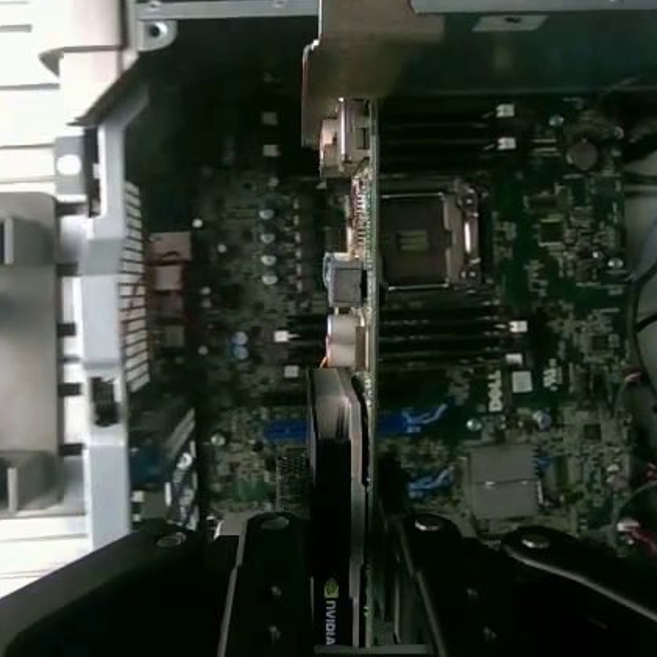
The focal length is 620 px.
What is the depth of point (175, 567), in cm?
9.3
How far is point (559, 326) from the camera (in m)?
0.400
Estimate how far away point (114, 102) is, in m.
0.252
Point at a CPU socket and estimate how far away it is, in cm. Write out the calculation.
Position in the image: (429, 227)
Endpoints: (426, 188), (433, 288)
Apparent size = √((433 − 426)² + (288 − 188)²) = 100 px
Physical size ≈ 6.4 cm
Depth = focal length × physical size ÷ apparent size = 620 × 6.4 ÷ 100 = 39.7 cm
